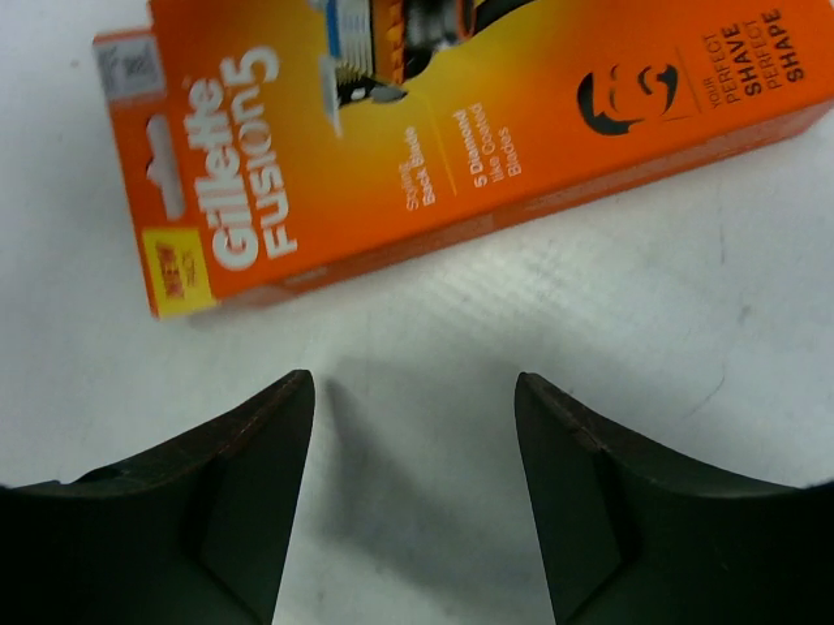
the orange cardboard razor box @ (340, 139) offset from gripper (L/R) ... left 0.02 m
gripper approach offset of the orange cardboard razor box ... 0.05 m
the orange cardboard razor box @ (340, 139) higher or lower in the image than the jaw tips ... higher
